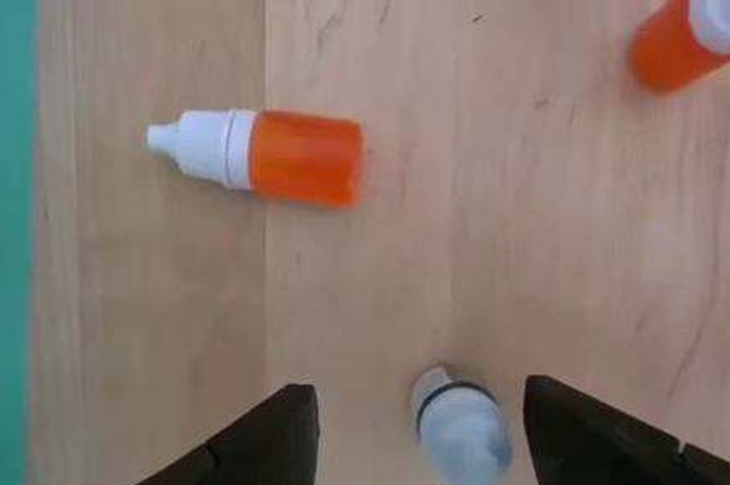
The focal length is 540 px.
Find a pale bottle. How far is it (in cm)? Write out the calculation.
Position in the image: (461, 428)
Endpoints: (424, 451), (498, 402)
Size in pixels = sqrt((498 - 424)**2 + (451 - 402)**2) = 89 px
Physical size ~ 1.7 cm
Distance from the camera = focal length * physical size / size in pixels = 540 * 1.7 / 89 = 10.3 cm
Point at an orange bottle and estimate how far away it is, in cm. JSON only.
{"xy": [260, 154], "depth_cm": 11.8}
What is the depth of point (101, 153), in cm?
13.2
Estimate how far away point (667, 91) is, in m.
0.13
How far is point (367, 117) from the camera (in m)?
0.13
